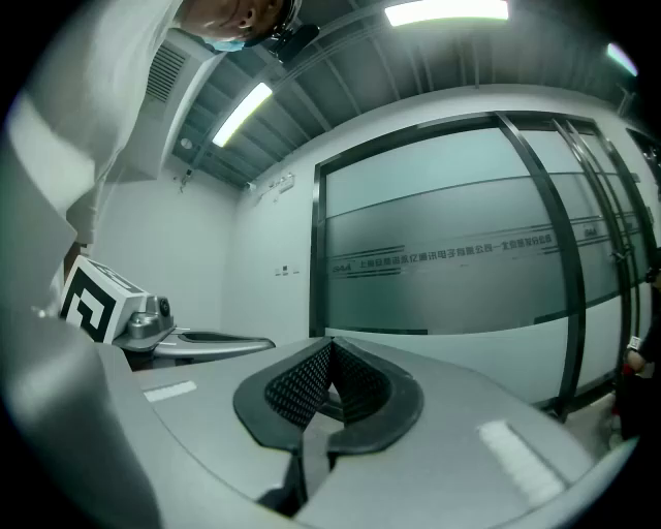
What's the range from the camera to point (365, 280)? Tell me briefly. About 1.18m.
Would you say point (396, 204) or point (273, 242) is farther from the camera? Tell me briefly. I'd go with point (273, 242).
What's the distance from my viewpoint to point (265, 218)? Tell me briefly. It's 1.81m away.
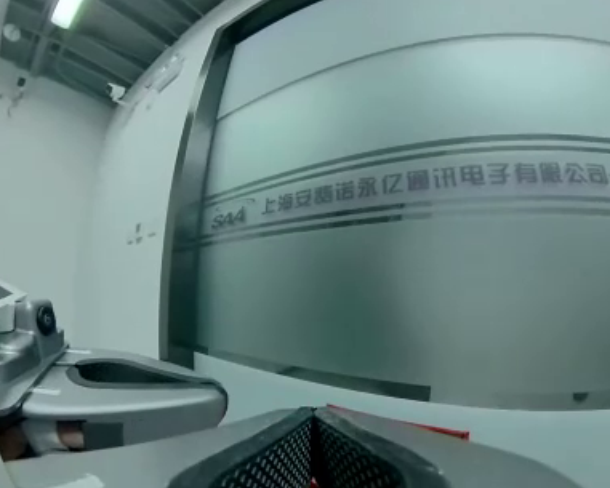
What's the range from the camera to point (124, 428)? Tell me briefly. About 0.07m.
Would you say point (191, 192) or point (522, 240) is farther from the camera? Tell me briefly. I'd go with point (191, 192).
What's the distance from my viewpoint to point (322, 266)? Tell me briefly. It's 0.34m away.
